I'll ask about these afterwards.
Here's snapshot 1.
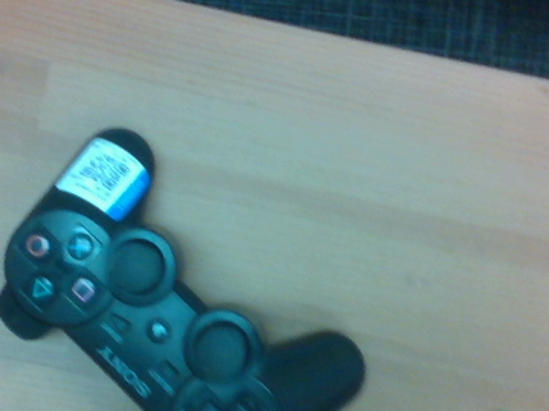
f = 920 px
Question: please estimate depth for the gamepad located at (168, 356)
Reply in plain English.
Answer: I'd say 361 mm.

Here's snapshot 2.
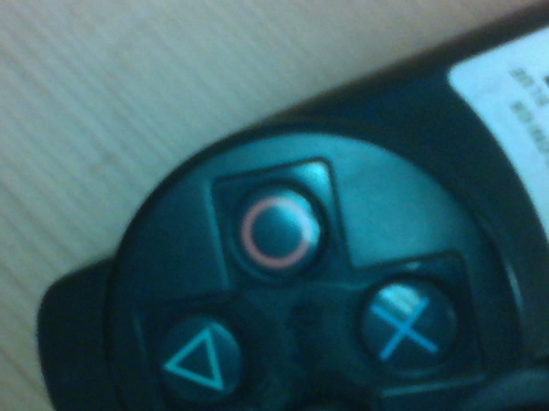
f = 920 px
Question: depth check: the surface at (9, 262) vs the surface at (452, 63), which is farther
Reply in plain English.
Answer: The surface at (9, 262) is deeper.

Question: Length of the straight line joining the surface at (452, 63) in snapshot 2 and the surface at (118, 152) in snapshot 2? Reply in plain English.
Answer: ~56 mm

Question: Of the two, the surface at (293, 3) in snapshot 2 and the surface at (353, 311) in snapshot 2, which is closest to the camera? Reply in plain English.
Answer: The surface at (353, 311) in snapshot 2, it seems.

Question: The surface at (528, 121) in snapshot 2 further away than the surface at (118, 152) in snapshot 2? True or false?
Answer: false

